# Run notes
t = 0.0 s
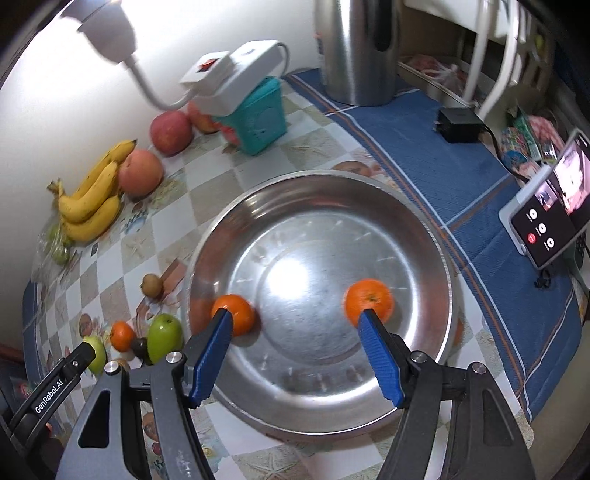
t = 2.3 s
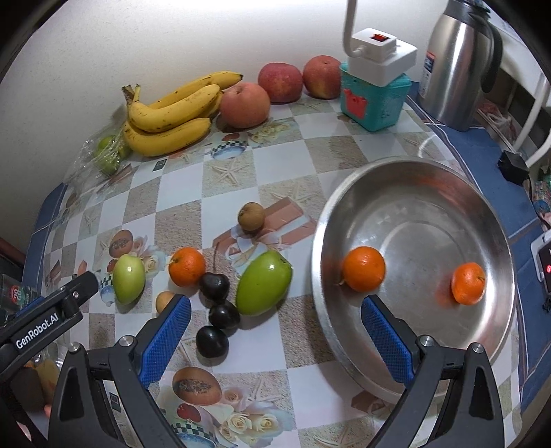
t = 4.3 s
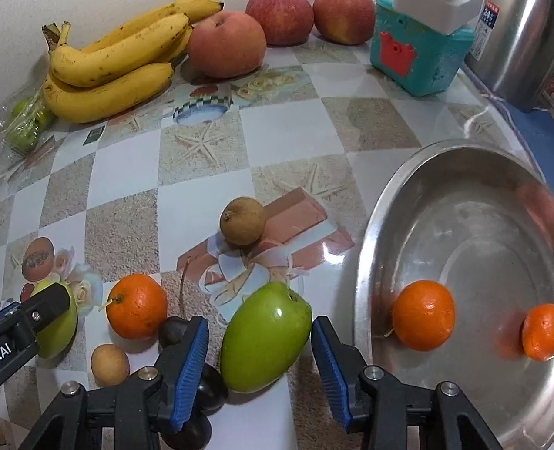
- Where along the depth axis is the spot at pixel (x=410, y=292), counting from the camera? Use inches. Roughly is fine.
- 5 inches.
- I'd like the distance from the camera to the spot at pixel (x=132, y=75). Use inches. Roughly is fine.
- 8 inches.
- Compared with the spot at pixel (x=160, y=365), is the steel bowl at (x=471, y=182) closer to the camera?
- No.
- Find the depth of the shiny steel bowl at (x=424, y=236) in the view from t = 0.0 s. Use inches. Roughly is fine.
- 7 inches.
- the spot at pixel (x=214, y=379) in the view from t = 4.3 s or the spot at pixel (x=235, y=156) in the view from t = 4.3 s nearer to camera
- The spot at pixel (x=214, y=379) in the view from t = 4.3 s.
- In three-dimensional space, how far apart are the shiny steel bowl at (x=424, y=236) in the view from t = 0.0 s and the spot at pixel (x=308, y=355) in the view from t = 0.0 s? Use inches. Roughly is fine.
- 6 inches.
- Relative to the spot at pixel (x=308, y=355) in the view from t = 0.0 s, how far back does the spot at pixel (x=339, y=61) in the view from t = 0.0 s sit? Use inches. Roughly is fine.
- 2 inches.
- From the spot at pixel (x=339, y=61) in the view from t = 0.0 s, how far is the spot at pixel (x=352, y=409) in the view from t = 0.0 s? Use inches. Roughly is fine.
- 16 inches.
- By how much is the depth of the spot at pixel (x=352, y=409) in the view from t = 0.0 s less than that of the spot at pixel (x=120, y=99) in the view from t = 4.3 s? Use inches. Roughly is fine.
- 2 inches.
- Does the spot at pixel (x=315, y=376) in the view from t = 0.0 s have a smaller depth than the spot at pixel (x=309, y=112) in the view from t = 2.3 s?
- Yes.
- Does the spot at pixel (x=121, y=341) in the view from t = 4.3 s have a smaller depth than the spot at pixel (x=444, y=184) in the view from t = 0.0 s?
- Yes.
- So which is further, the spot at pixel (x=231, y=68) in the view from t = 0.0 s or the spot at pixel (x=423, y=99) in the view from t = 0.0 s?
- The spot at pixel (x=423, y=99) in the view from t = 0.0 s.
